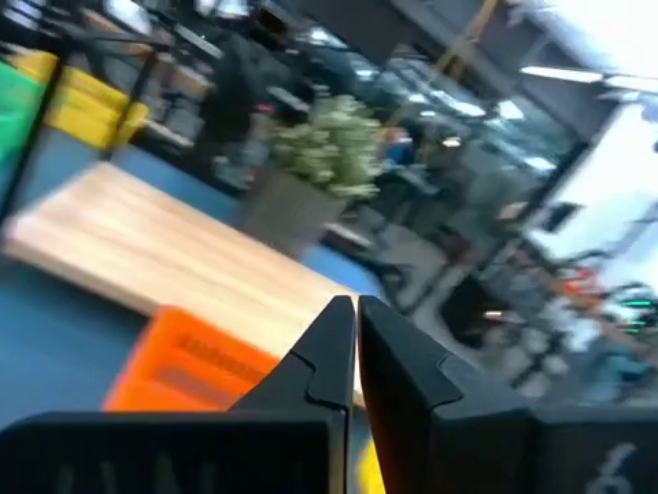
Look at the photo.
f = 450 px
[request] What distance is the spot at pixel column 584, row 361 from the camera at? [m] Number only.
[reply] 3.62
[request] What depth would a depth sensor at the camera report for the spot at pixel column 638, row 257? [m] Number only.
[reply] 3.78
[request] Guess how far the spot at pixel column 573, row 389 is from the lens. [m] Number only.
[reply] 3.61
[request] Along the viewing direction, how far away is the spot at pixel column 644, row 328? [m] Number only.
[reply] 3.39
[request] Tell me the distance from the camera to the spot at pixel column 221, row 295. [m] Number only.
[reply] 0.37
[request] Depth estimate for the spot at pixel column 320, row 320, please. [m] Number only.
[reply] 0.09
[request] Quick one: depth of the spot at pixel column 235, row 268? [m] Number only.
[reply] 0.43
